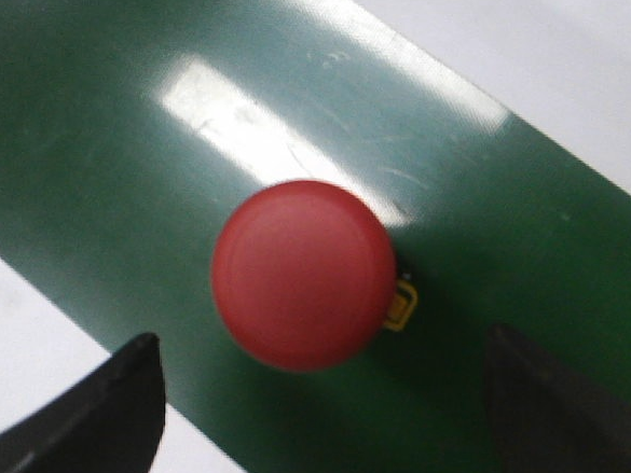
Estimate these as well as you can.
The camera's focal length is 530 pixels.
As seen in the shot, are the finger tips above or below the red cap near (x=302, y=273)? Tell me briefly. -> The finger tips appear below the red cap near (x=302, y=273) in the shot.
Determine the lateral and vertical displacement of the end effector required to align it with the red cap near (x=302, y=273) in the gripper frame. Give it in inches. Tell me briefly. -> About 0.3 inches to the left and 0.9 inches up.
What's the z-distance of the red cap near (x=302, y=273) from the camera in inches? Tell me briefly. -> It's 4.4 inches away.
